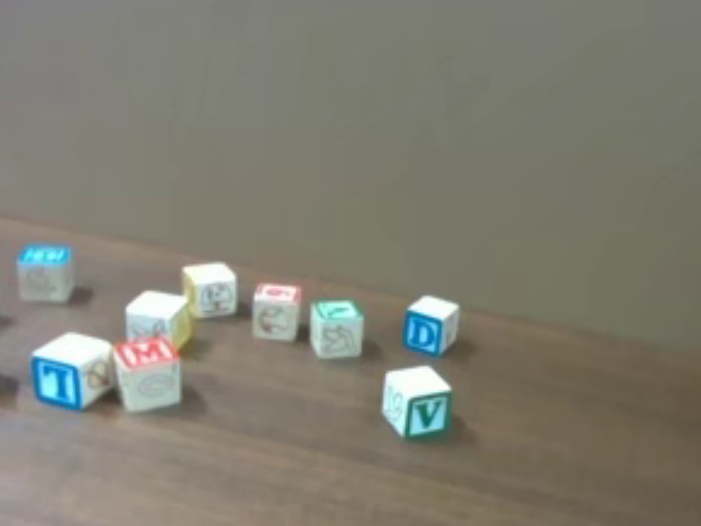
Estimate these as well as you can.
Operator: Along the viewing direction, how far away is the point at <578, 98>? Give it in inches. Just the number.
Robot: 21.8
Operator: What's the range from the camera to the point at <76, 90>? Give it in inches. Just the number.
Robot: 26.8
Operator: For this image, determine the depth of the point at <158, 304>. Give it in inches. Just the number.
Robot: 21.0
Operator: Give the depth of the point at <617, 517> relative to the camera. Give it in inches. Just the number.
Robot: 15.6
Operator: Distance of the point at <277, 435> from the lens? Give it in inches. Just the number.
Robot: 17.8
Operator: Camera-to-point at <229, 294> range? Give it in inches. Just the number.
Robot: 23.2
